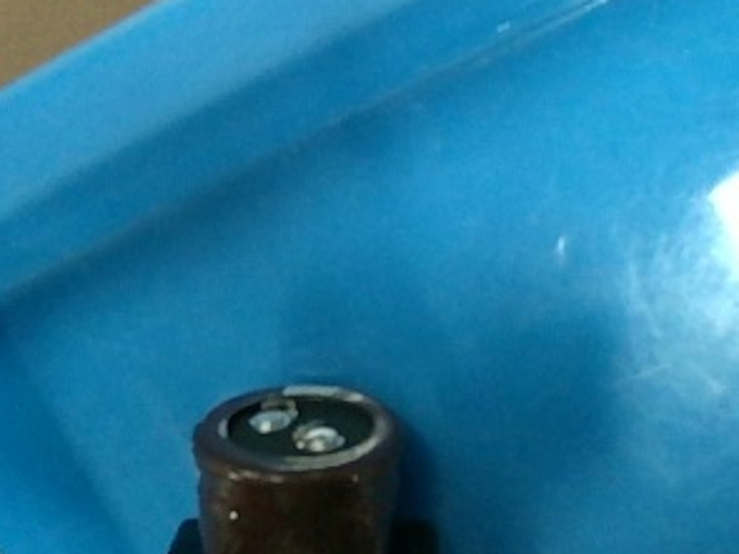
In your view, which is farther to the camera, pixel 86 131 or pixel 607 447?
pixel 607 447

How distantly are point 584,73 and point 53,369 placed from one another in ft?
0.314

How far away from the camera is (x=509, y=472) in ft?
0.508

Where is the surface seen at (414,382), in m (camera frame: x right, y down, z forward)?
(0.007, 0.016, 0.152)

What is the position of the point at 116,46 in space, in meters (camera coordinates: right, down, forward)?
(-0.029, -0.027, 0.111)

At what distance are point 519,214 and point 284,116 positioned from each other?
0.122 feet

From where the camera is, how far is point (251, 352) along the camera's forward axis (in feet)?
0.504

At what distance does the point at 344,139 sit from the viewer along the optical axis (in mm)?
142

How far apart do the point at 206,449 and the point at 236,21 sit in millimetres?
59

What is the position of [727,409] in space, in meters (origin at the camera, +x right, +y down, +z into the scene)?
(0.054, 0.020, 0.148)

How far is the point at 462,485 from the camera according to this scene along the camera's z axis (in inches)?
6.15

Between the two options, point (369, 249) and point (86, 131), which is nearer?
point (86, 131)

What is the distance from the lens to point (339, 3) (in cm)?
10.7

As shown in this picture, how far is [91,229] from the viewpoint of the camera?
0.146 meters

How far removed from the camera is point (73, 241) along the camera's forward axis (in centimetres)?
14.8

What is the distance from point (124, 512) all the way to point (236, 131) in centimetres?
7.1

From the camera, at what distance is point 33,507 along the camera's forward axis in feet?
0.545

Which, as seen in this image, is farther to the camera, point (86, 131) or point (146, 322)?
point (146, 322)

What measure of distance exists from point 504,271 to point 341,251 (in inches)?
0.97

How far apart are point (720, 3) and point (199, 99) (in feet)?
0.236

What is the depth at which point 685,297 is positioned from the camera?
143 millimetres
